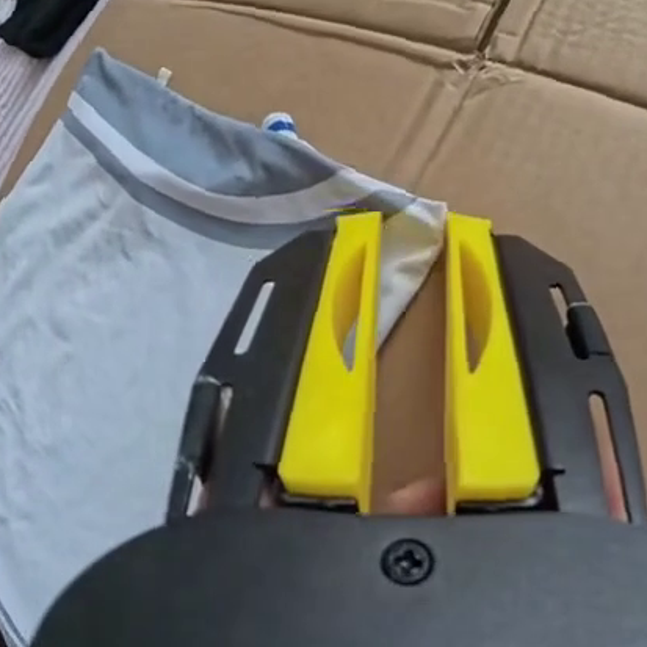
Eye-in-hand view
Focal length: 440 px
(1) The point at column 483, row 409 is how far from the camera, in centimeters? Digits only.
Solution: 7.1
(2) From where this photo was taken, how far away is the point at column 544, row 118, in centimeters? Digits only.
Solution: 18.1
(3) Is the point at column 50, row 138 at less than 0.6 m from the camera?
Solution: yes
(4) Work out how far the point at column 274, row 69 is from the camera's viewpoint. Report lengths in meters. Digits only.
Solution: 0.272
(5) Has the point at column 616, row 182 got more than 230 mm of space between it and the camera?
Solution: no
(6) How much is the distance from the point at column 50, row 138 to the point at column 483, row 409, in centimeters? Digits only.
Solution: 51.3
